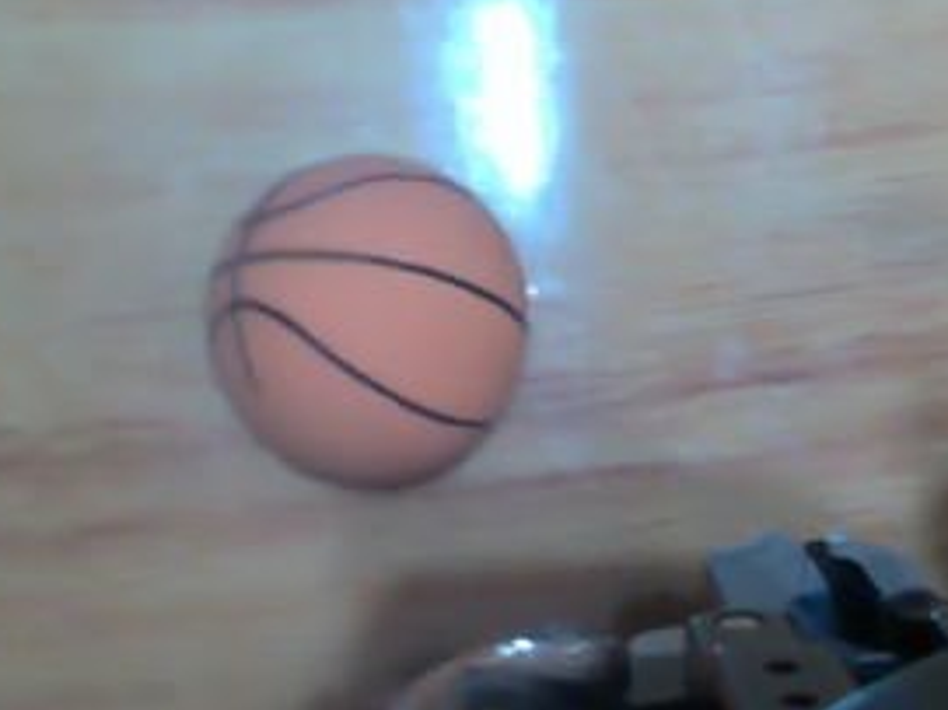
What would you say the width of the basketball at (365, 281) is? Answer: 2.3 inches
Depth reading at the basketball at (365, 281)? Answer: It's 10.8 inches away.
